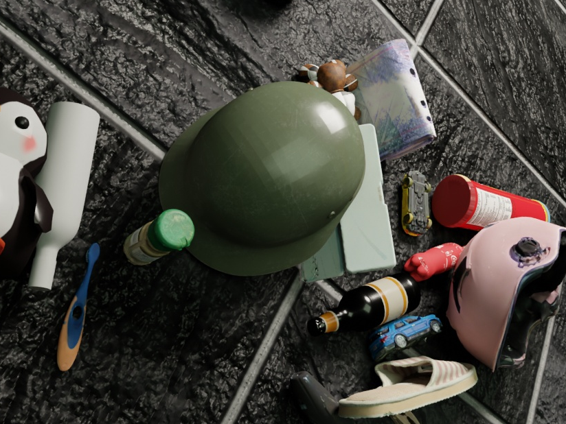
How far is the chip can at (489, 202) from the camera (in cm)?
107.3
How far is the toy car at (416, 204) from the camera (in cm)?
100.0
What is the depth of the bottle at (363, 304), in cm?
86.0
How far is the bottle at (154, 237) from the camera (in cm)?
67.7
